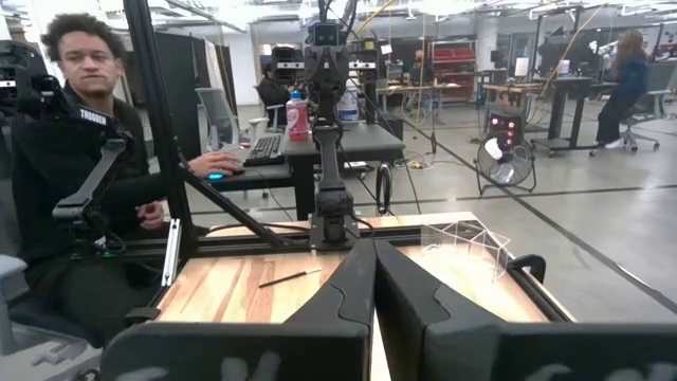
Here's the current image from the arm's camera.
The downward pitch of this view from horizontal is 23 degrees.
